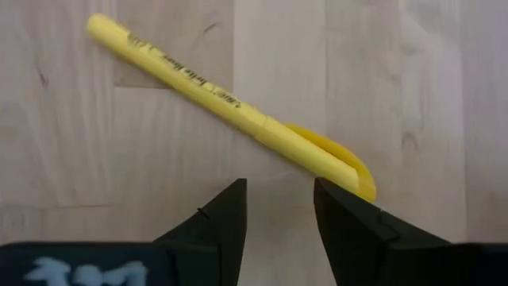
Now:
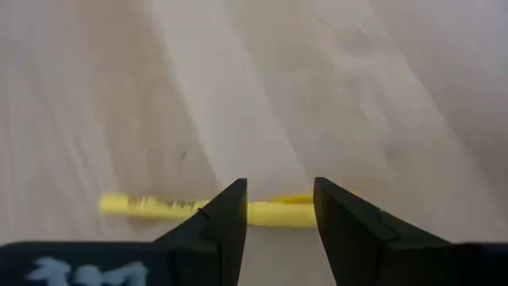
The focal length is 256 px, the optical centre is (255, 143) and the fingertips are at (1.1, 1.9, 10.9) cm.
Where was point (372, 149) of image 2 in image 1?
[393, 127]
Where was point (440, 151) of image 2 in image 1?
[445, 157]
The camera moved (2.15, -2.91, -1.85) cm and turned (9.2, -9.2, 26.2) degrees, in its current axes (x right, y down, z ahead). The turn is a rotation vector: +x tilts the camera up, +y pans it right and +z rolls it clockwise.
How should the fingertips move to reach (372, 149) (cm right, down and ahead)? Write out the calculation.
In image 1: (393, 127)
Lens distortion: small
Without the rotation = (393, 127) rotated by (-9.2, 9.2, -26.2) degrees = (433, 93)
Shift in x = 433 - 372 = 61 px
Pixels from centre = 433 - 255 = 178 px
Depth = (focal length · move right - pixels from centre · move ahead) / shift = (256 · 2.15 - 178 · (-1.85)) / 61 = (550.4 - (-329.3)) / 61 = 879.7 / 61 = 14.4 cm
Right of the camera = (x - centre x) · depth / focal length = (372 - 255) · 14.4 / 256 = 6.6 cm
Down from the camera = (y - centre y) · depth / focal length = (149 - 143) · 14.4 / 256 = 0.3 cm
From the fingertips = (right, down, depth) - fingertips = (6.6, 0.3, 14.4) - (1.1, 1.9, 10.9) = (5.5, -1.6, 3.5) cm
Would closing now pinch that exact spot? no
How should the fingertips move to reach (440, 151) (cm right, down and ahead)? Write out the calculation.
In image 1: (445, 157)
Lens distortion: small
Without the rotation = (445, 157) rotated by (-9.2, 9.2, -26.2) degrees = (509, 94)
Shift in x = 509 - 440 = 69 px
Pixels from centre = 509 - 255 = 254 px
Depth = (focal length · move right - pixels from centre · move ahead) / shift = (256 · 2.15 - 254 · (-1.85)) / 69 = (550.4 - (-469.9)) / 69 = 1020.3 / 69 = 14.8 cm
Right of the camera = (x - centre x) · depth / focal length = (440 - 255) · 14.8 / 256 = 10.7 cm
Down from the camera = (y - centre y) · depth / focal length = (151 - 143) · 14.8 / 256 = 0.5 cm
From the fingertips = (right, down, depth) - fingertips = (10.7, 0.5, 14.8) - (1.1, 1.9, 10.9) = (9.6, -1.4, 3.9) cm
Would closing now pinch that exact spot? no
